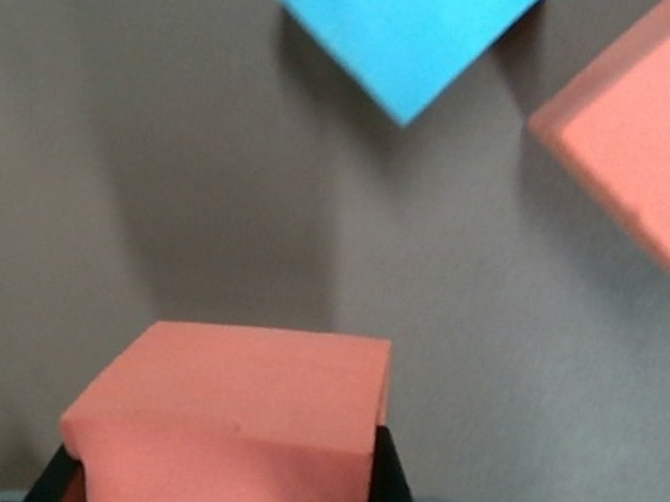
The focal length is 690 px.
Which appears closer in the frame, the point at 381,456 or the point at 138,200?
the point at 381,456

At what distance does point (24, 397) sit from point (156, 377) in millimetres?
161

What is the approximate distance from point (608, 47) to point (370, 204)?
3.53 inches

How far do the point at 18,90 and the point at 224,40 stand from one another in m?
0.082

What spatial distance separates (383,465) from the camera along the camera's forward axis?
141 millimetres

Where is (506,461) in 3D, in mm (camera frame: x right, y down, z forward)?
(60, 75, 256)

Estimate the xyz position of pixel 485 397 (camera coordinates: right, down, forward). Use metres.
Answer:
(0.052, 0.051, 0.251)

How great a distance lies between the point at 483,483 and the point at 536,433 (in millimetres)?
27

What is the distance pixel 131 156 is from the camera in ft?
0.811

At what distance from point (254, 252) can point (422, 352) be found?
6.9cm

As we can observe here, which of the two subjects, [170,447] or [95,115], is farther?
[95,115]

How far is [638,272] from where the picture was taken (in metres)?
0.236

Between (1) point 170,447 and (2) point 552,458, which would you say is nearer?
(1) point 170,447

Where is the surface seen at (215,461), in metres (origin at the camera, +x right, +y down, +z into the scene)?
(-0.022, 0.038, 0.126)

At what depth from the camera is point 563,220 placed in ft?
0.769

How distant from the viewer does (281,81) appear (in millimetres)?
235

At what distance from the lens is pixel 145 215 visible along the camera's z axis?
252 millimetres

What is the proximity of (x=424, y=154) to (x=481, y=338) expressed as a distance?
0.067m

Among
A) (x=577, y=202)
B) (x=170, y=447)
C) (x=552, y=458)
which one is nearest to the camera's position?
(x=170, y=447)

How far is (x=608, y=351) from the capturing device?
24.3 cm

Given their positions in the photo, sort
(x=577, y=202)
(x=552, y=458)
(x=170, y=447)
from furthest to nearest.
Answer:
(x=552, y=458), (x=577, y=202), (x=170, y=447)

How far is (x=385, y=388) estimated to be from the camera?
0.539 feet

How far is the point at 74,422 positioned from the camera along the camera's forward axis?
0.422 feet
